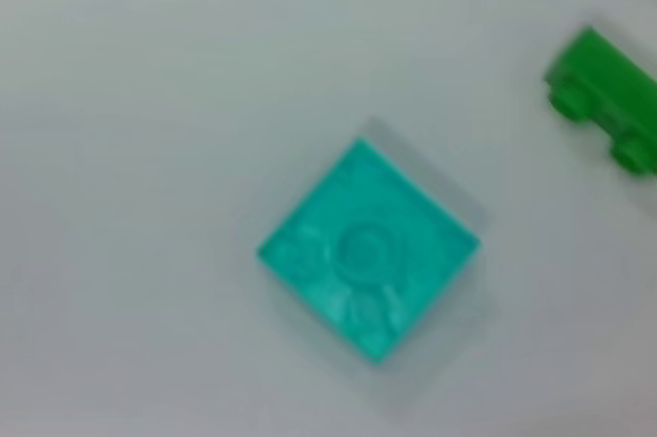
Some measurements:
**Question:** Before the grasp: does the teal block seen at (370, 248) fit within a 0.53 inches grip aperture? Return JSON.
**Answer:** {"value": false}

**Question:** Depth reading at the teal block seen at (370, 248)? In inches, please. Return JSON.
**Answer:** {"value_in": 9}

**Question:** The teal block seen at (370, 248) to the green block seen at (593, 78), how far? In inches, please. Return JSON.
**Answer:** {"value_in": 2}

